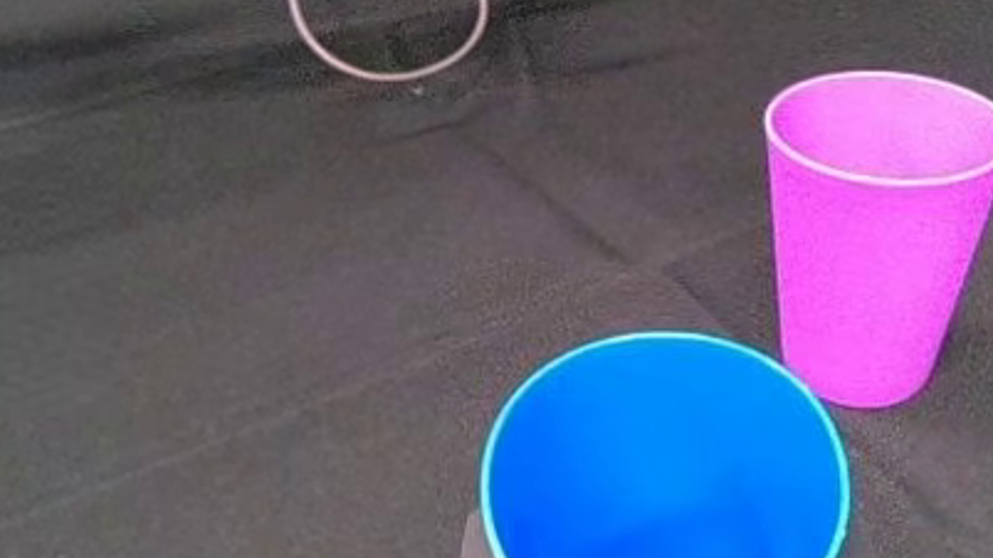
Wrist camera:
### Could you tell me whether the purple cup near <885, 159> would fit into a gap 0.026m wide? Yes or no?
No.

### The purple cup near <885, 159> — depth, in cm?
Close to 28.9cm.

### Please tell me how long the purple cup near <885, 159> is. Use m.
It comes to about 0.095m.

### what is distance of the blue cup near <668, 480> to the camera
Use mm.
The depth is 188mm.

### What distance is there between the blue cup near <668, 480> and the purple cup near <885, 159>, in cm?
roughly 14.2cm

